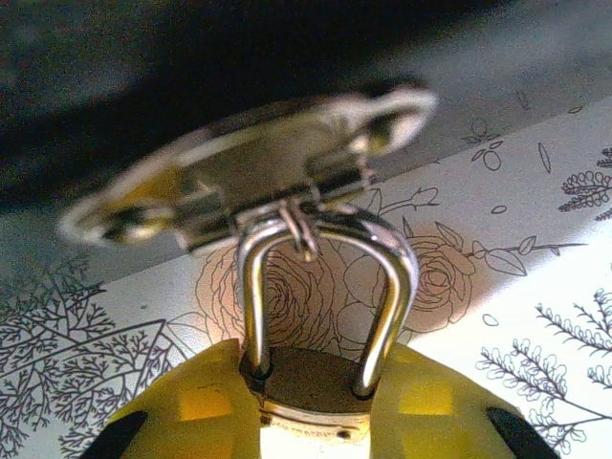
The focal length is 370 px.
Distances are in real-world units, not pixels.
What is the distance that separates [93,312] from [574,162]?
0.137 meters

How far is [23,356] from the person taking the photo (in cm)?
9.9

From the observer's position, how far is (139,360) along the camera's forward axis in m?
0.099

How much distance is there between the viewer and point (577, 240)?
0.331 feet

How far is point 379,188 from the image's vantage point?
0.101 metres

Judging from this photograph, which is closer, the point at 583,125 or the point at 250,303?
the point at 250,303

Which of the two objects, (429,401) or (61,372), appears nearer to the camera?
(429,401)

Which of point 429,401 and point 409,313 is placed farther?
point 409,313

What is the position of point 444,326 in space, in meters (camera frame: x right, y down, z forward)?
(0.036, 0.026, 0.100)

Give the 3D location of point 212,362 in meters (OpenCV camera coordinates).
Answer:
(-0.021, 0.030, 0.082)

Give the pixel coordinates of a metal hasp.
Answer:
(258, 176)

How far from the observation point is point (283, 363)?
0.303ft

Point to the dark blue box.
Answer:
[143,76]

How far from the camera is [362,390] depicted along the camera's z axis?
85 mm

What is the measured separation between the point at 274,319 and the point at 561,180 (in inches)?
3.43

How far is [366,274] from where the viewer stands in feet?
0.328

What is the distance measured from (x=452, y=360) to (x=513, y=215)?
0.140ft

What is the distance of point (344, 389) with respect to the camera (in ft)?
0.285

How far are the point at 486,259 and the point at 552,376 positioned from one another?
36mm

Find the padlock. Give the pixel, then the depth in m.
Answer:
[308,387], 0.087 m
